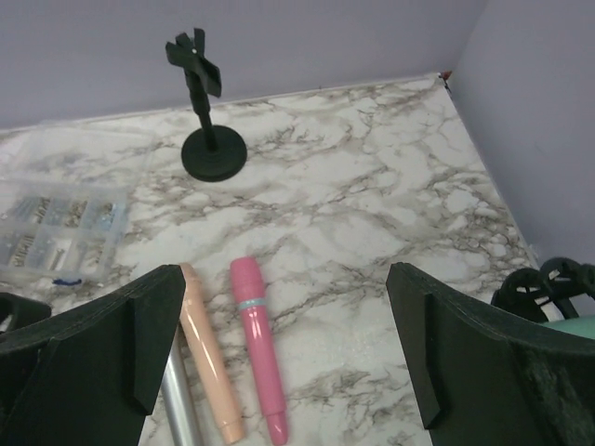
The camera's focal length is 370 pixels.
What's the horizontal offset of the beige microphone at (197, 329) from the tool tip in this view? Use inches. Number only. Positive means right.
-4.9
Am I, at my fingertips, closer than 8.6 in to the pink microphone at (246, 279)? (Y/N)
N.
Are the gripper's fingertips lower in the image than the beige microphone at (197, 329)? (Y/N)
N.
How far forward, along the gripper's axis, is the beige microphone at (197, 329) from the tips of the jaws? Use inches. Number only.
4.6
